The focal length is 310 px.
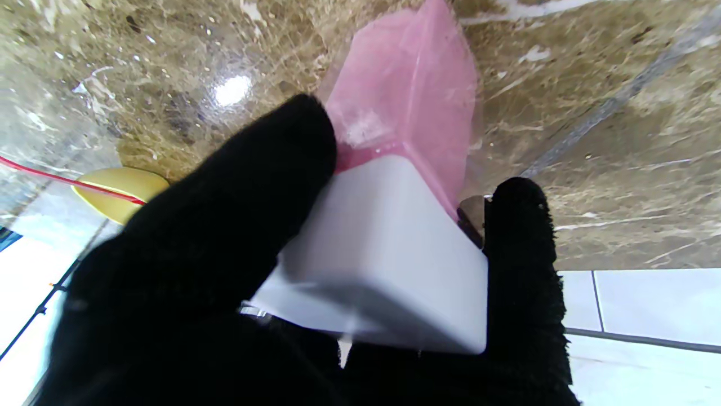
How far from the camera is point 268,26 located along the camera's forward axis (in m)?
0.17

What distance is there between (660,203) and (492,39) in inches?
7.05

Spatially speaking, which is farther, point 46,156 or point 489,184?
point 46,156

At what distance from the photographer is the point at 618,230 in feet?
0.81

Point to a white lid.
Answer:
[383, 265]

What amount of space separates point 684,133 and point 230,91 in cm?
27.5

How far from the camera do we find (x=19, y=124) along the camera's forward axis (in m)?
0.30

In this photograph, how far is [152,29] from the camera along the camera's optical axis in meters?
0.18

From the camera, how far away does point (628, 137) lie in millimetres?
177

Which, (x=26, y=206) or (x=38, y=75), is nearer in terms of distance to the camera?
(x=38, y=75)

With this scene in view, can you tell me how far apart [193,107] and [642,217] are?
34.9 centimetres

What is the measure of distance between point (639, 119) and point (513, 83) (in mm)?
72

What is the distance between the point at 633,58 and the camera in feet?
0.47

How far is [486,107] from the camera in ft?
0.59

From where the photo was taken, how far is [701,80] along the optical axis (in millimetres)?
143

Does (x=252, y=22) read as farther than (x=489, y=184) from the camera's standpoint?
No

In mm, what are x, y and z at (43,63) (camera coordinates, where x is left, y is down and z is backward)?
(237, -106, -222)

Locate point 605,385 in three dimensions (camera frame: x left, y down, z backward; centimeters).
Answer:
(-27.1, 20.0, -34.1)
